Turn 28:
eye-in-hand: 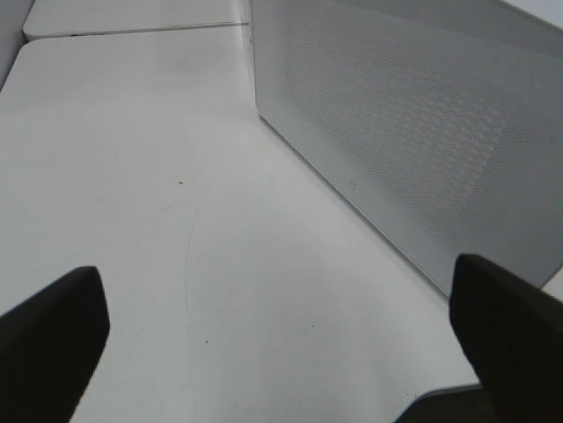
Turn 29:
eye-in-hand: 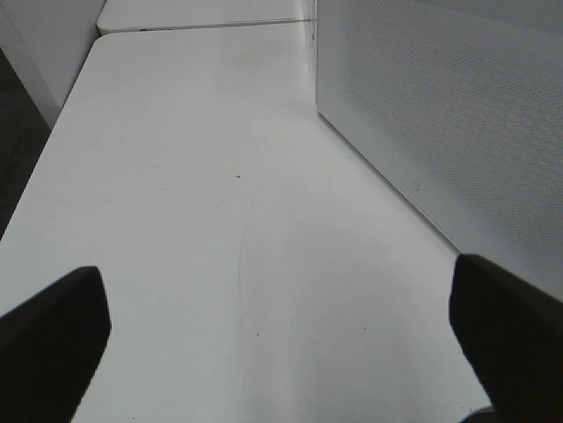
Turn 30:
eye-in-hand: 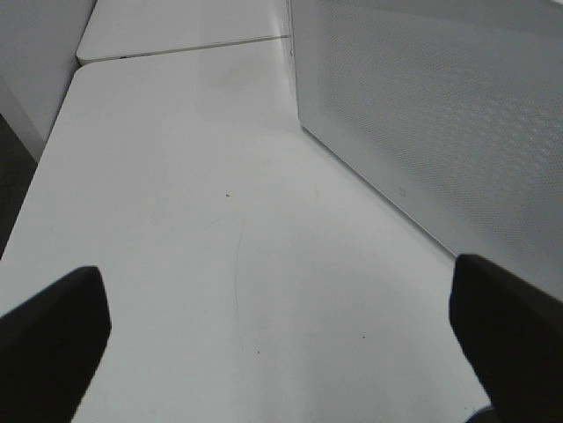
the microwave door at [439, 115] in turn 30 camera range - 336 mm.
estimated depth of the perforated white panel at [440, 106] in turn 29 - 347 mm.
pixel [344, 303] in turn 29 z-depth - 387 mm.
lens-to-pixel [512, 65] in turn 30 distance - 264 mm.
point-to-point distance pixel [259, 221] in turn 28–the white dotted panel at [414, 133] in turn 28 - 185 mm.
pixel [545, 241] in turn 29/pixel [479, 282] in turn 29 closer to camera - Pixel [479, 282] in turn 29.
